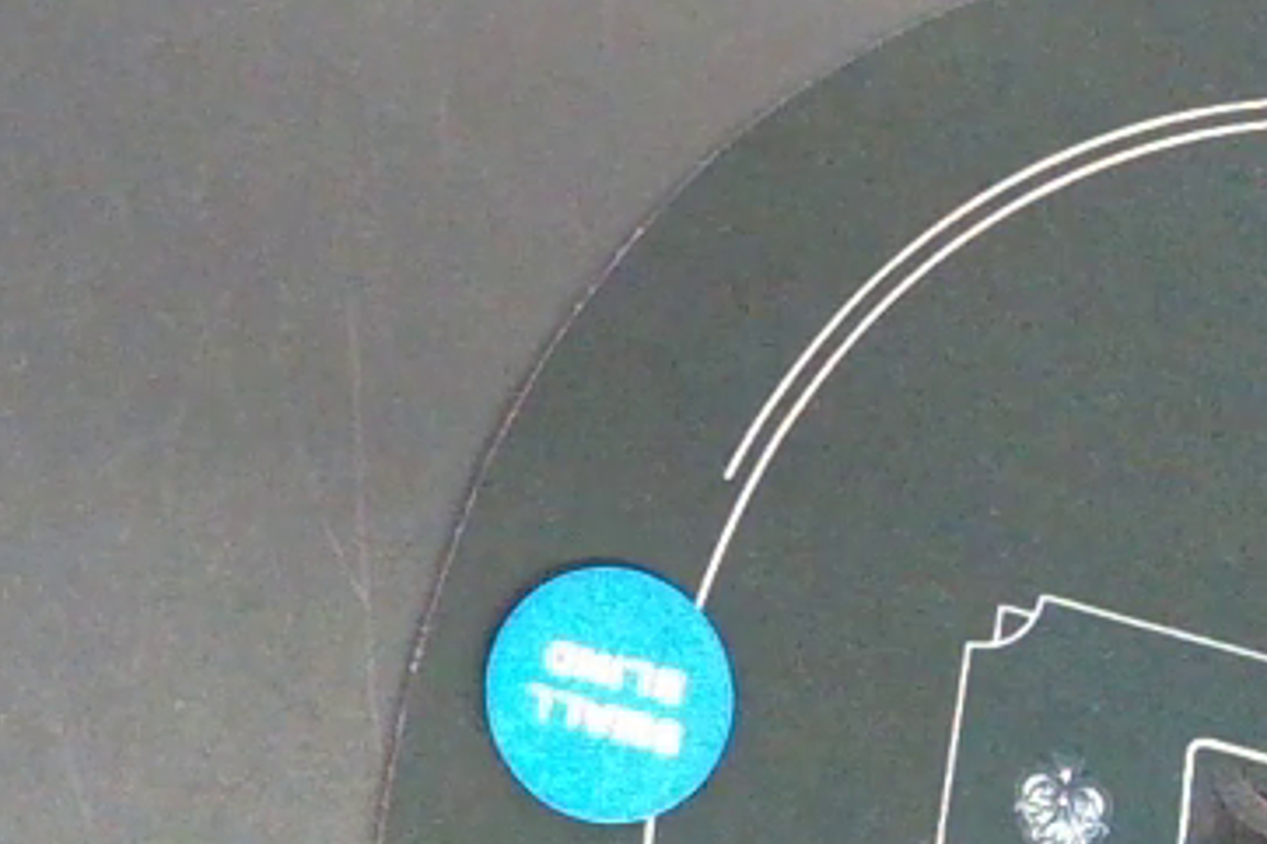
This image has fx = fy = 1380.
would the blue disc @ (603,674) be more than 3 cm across Yes.
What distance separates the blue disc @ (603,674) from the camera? 266 mm.
